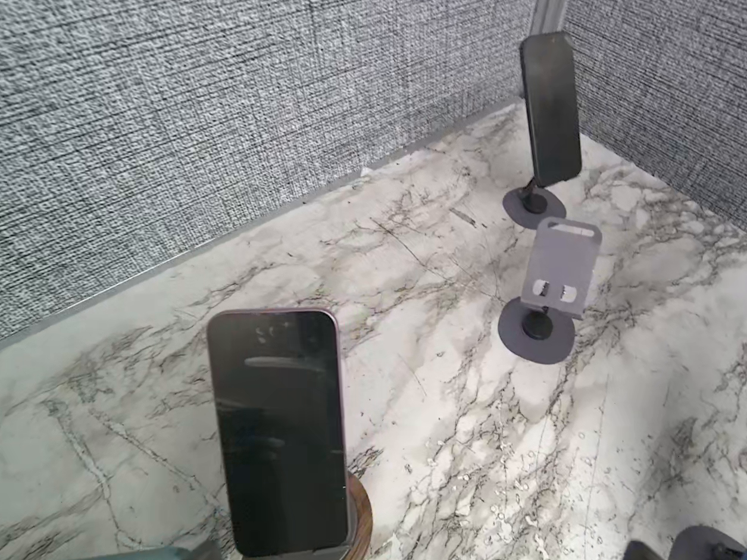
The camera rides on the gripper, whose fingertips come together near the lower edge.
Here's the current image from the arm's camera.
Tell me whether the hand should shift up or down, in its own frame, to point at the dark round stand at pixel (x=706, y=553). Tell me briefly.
Move the gripper down.
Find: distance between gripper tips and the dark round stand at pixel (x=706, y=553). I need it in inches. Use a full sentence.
The Euclidean distance from the gripper fingertips to the dark round stand at pixel (x=706, y=553) is 13.6 in.
